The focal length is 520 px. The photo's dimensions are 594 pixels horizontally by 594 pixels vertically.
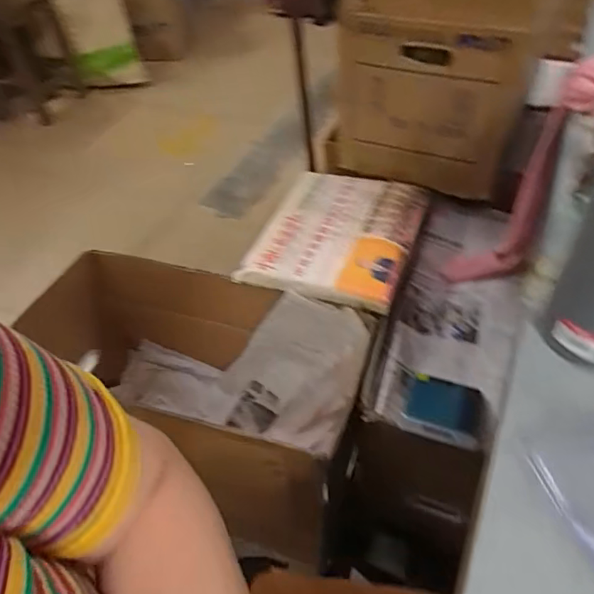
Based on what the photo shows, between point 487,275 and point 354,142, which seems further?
point 354,142

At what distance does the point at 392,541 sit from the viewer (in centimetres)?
98.7

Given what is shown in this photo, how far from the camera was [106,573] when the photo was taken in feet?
0.969

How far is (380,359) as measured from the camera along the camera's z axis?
883 millimetres

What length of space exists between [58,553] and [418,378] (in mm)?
643

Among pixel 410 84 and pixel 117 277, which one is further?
pixel 117 277

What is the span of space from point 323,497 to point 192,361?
0.547 metres

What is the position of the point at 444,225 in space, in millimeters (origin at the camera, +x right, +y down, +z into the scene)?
(306, -148, 1083)

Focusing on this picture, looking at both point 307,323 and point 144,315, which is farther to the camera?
point 144,315

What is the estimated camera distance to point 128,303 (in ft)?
3.865

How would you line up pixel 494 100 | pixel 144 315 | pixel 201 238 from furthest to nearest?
pixel 201 238 → pixel 144 315 → pixel 494 100

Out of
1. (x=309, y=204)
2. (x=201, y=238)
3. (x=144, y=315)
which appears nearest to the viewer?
(x=309, y=204)

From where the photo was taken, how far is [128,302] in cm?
117.6

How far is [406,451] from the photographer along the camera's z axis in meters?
0.874

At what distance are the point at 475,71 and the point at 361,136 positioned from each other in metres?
0.264

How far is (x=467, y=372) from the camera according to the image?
0.877 m

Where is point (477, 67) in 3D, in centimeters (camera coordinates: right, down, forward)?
(31.4, -39.9, 90.7)

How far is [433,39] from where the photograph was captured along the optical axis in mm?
895

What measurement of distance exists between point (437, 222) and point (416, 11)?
39.6cm

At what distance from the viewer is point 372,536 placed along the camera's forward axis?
3.287ft

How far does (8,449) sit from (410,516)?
2.920ft

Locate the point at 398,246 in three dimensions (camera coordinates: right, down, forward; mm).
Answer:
(189, -93, 971)

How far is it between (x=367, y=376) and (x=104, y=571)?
0.627 meters
